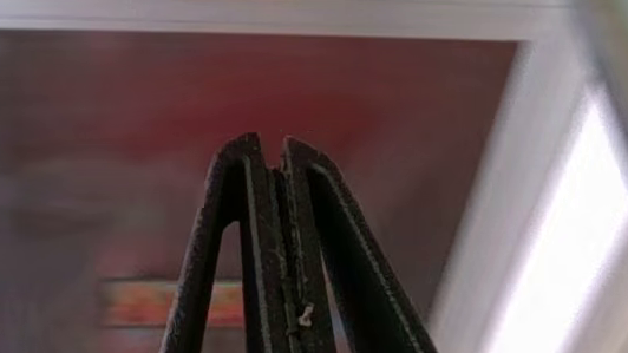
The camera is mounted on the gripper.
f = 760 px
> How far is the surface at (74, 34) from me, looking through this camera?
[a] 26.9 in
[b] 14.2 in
[a]
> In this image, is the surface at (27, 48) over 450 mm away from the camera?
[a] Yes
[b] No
[a]
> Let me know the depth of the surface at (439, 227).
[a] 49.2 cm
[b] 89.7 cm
[b]
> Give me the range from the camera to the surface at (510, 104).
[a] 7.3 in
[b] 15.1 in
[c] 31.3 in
[c]
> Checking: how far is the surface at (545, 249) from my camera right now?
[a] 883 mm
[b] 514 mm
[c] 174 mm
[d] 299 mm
[a]
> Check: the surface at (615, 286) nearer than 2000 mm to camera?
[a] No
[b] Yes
[b]
